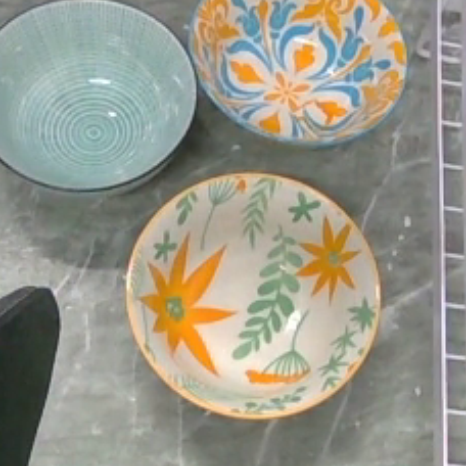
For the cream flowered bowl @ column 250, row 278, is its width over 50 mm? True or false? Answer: true
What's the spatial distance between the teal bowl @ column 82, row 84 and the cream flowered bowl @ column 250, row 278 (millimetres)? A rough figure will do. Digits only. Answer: 138
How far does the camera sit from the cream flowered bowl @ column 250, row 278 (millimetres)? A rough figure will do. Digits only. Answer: 424
